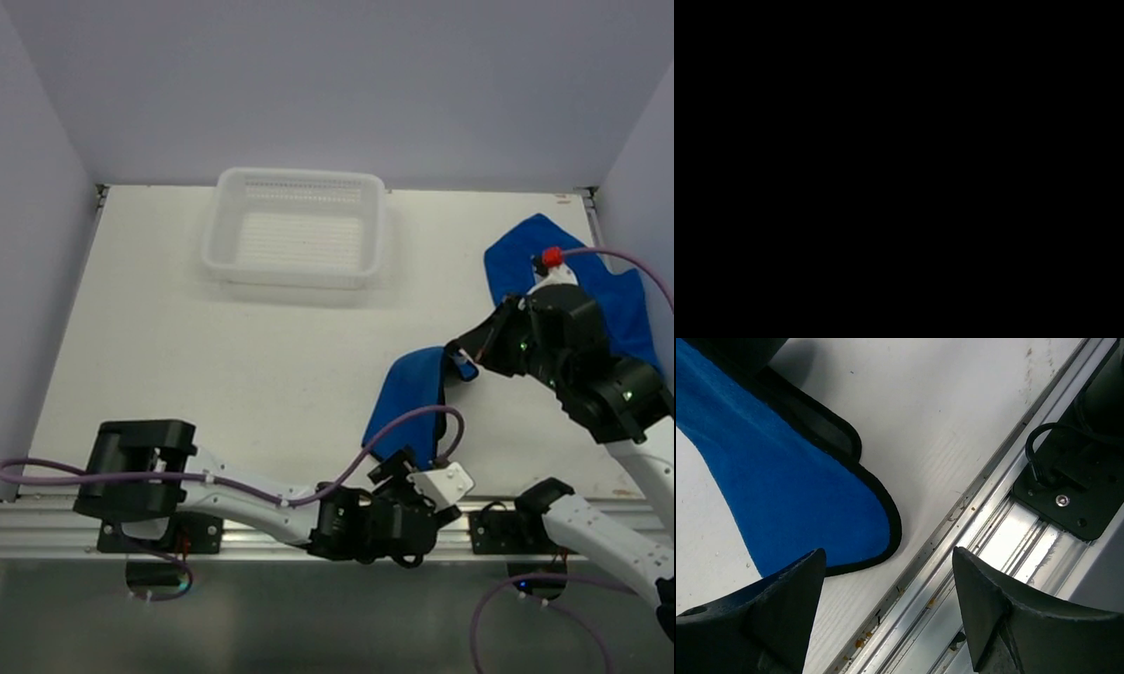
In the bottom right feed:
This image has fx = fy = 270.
Q1. Tool tip moves 0.02 meters along its heading. Still short of the black mounting bracket at (x=1068, y=495) afterwards?
A: No
B: Yes
A1. B: Yes

Q2. Tool tip moves 0.03 meters along its heading. Still short of the aluminium rail at (x=1005, y=535) afterwards?
A: Yes
B: No
A2. A: Yes

Q3. Follow the gripper's pointing line: does it get within 0.04 meters of the aluminium rail at (x=1005, y=535)?
A: Yes
B: No
A3. B: No

